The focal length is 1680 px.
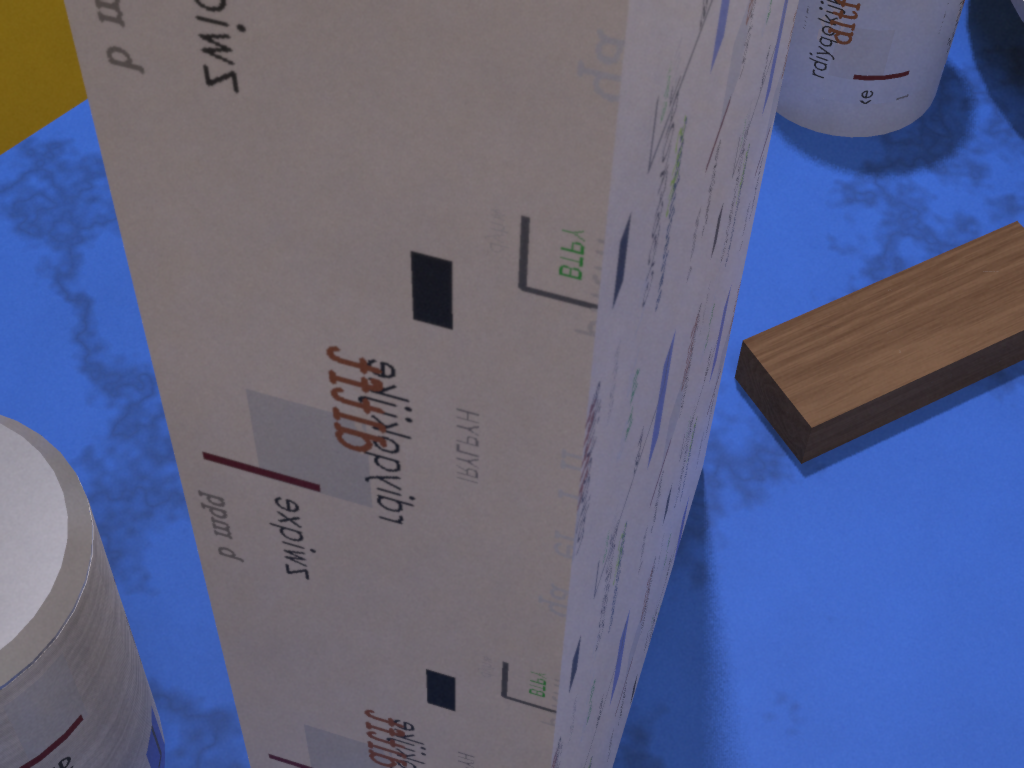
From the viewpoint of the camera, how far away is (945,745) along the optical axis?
0.425 m

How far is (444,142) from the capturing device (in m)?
0.146

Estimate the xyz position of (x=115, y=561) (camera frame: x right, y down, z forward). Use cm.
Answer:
(-10.7, 4.8, 45.1)

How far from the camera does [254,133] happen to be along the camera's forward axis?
153 millimetres

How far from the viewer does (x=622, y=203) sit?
0.154 metres

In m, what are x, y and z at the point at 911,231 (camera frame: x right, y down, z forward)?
(0.126, -0.048, 0.529)

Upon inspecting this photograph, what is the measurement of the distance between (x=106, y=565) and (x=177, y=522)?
0.367 feet

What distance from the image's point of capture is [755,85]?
282 millimetres

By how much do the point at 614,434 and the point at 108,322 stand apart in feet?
1.068

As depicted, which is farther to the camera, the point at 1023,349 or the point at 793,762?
the point at 1023,349

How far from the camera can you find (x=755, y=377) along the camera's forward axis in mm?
480

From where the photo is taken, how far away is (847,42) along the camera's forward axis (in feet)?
1.714

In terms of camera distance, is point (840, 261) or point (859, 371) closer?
point (859, 371)

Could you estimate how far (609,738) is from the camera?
37.0cm

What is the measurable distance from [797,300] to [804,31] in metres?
0.087

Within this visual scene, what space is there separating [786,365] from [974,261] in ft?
0.237

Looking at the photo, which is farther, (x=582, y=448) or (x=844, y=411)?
(x=844, y=411)

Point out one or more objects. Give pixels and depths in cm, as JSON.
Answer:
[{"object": "block", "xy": [890, 345], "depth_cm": 47.9}]
